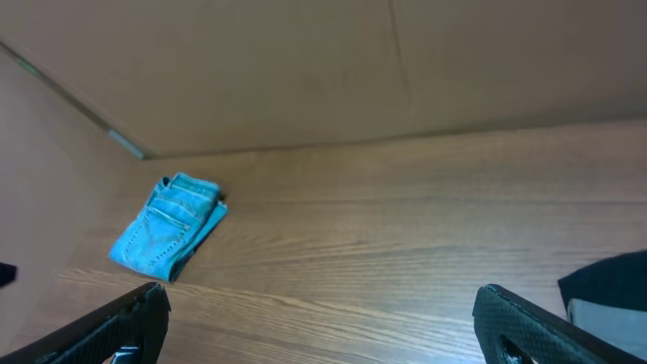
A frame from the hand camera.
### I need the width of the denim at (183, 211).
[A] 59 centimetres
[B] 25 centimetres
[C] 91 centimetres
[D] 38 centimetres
[B] 25 centimetres

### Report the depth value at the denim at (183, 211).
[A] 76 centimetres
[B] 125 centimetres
[A] 76 centimetres

